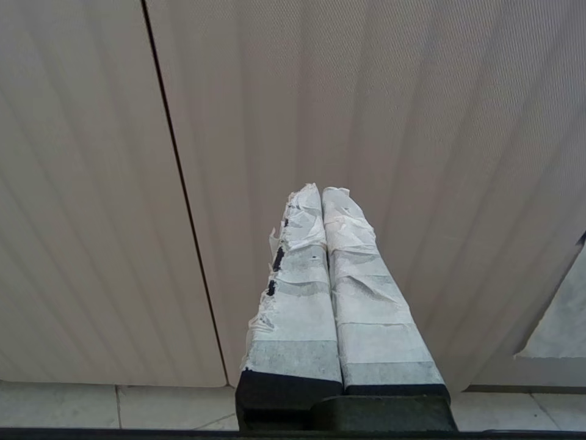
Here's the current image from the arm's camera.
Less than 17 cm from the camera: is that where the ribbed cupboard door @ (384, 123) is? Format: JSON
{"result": false}

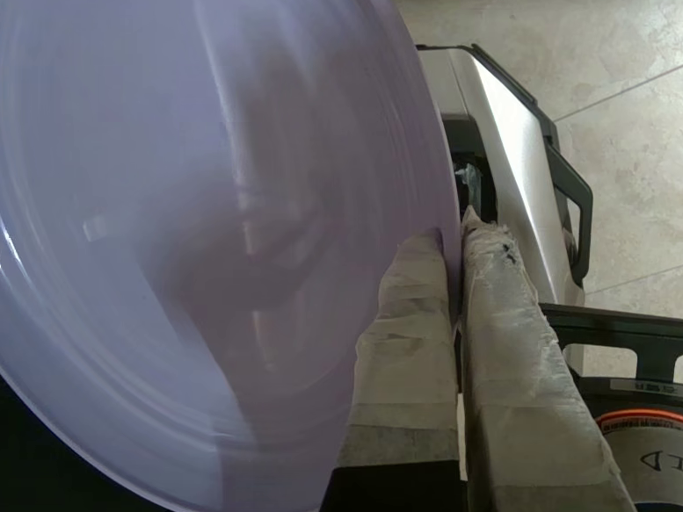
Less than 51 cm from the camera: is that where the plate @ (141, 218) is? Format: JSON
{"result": true}

